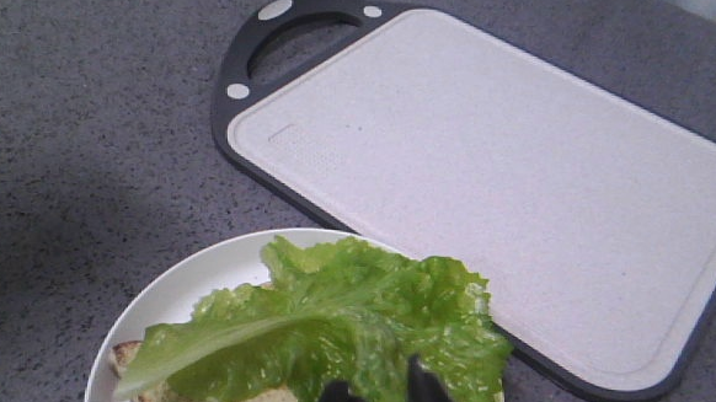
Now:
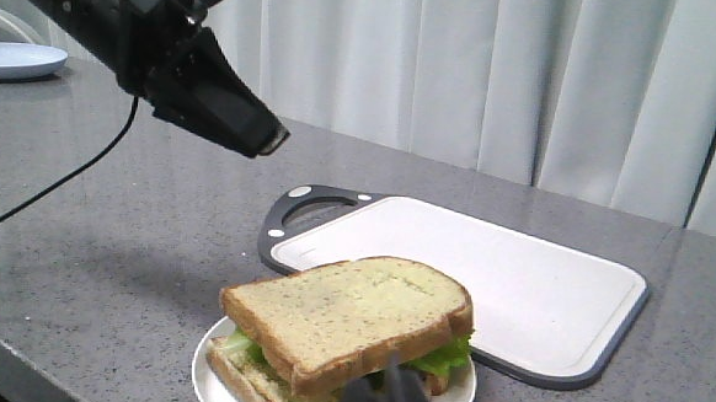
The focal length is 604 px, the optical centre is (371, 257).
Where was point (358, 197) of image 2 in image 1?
[364, 11]
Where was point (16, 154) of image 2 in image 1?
out of view
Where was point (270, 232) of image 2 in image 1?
[229, 90]
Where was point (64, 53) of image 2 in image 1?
out of view
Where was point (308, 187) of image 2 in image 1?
[288, 0]
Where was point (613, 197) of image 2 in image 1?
out of view
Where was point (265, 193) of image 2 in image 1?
[229, 0]
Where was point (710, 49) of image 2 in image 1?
out of view
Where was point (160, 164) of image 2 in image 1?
out of view
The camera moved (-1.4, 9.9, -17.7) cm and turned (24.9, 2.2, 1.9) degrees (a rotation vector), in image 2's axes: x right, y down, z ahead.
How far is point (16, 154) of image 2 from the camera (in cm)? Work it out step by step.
Same point in image 1: out of view, so can't triangulate
Estimated depth ≈ 75.6 cm
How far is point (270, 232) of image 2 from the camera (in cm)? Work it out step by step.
Same point in image 1: (229, 90)
Lens distortion: small
Without the rotation = (229, 90) rotated by (-24.9, -2.2, -1.9) degrees = (206, 362)
Shift in y = 362 - 232 = 130 px
Pixels from centre = 362 - 257 = 105 px
Depth = (focal length · move down - pixels from centre · move ahead) / shift = (604 · 9.9 - 105 · (-17.7)) / 130 = (5979.6 - (-1858.5)) / 130 = 7838.1 / 130 = 60.3 cm
